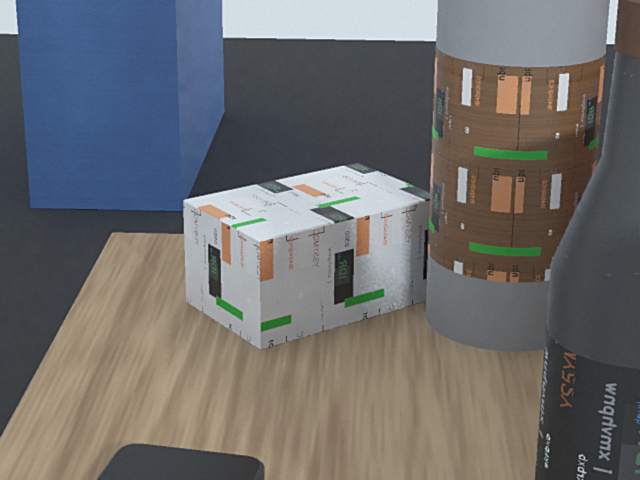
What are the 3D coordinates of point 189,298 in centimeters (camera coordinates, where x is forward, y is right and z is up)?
(77.0, -7.5, -3.4)

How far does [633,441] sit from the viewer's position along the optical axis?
0.45 metres

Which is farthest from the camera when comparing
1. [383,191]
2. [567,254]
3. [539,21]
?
[383,191]

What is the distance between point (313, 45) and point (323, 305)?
4.18 metres

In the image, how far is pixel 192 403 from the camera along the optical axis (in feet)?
2.16

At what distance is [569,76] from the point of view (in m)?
0.67

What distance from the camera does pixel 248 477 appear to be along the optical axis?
1.895 ft

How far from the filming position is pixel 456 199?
2.300 ft

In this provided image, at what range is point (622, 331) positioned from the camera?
0.43m

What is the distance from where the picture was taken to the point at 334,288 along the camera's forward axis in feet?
2.40

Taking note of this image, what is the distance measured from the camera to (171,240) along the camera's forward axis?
0.87 meters

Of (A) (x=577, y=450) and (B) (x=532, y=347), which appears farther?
(B) (x=532, y=347)

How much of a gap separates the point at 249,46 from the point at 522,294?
4.20 meters

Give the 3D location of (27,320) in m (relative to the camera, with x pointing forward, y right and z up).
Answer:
(2.576, -0.562, -0.155)

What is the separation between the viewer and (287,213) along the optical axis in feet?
2.40

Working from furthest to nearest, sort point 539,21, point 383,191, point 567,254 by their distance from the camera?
point 383,191
point 539,21
point 567,254

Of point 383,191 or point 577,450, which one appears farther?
point 383,191

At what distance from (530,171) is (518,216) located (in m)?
0.03

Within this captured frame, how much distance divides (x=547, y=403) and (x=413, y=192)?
310 millimetres

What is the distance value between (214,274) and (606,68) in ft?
13.10

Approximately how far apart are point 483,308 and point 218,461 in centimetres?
18.9

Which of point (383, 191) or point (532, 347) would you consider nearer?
point (532, 347)

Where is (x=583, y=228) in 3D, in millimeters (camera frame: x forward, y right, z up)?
(443, 87, 4)
